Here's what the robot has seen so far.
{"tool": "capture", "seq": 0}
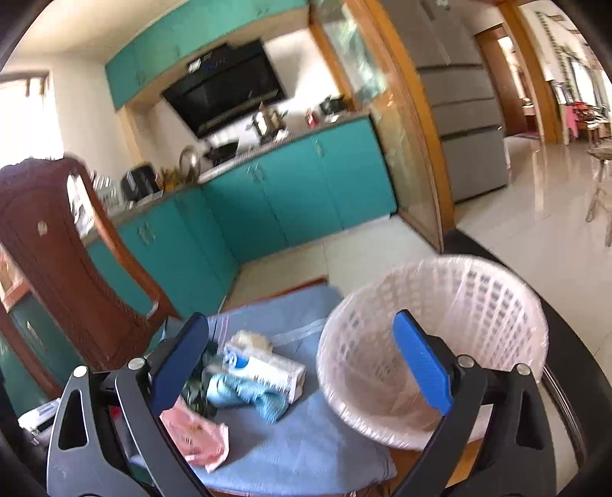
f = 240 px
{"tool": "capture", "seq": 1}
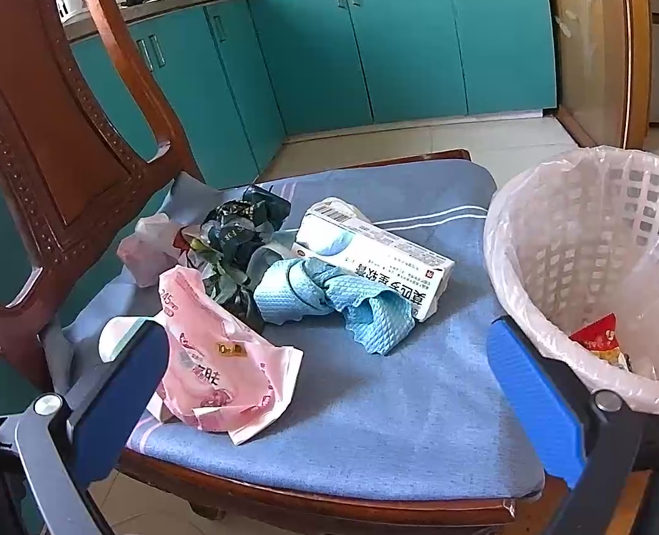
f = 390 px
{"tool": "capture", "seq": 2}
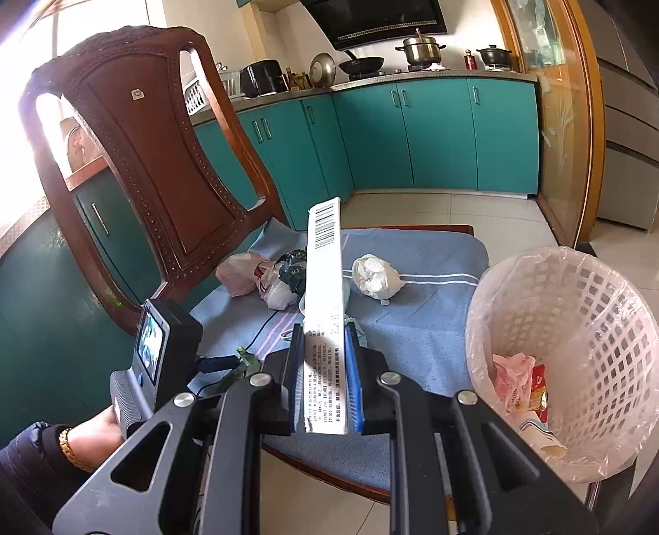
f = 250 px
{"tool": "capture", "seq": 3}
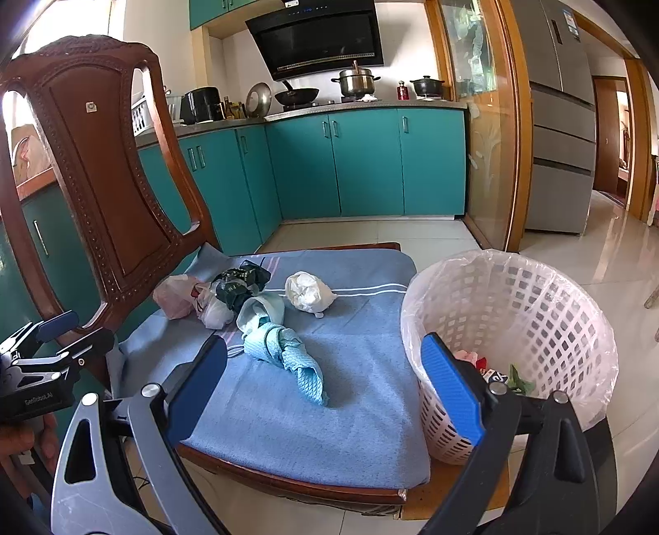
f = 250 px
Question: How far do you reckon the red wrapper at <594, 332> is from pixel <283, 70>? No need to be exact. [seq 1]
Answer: approximately 1.59 m

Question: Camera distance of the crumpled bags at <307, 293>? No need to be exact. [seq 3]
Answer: approximately 0.33 m

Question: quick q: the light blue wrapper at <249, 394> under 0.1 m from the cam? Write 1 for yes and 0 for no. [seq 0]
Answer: 0

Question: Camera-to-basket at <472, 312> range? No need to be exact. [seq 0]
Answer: approximately 0.30 m

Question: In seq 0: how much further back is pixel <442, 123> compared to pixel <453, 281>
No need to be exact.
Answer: approximately 0.86 m

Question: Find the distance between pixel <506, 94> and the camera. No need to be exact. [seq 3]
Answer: approximately 0.66 m

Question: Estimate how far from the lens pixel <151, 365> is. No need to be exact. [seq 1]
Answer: approximately 0.10 m

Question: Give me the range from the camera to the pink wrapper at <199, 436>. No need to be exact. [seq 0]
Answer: approximately 0.21 m

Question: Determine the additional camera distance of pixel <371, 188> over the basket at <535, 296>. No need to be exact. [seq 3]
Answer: approximately 1.27 m

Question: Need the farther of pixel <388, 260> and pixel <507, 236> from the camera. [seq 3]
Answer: pixel <507, 236>

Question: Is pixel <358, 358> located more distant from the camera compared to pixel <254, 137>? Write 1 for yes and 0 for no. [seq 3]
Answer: 0

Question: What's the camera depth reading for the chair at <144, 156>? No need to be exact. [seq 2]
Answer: approximately 0.30 m

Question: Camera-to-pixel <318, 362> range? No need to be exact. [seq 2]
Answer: approximately 0.11 m

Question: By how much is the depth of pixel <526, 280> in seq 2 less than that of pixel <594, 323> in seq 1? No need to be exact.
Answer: 0.12 m

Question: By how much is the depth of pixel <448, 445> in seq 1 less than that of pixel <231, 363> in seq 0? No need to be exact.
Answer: 0.11 m

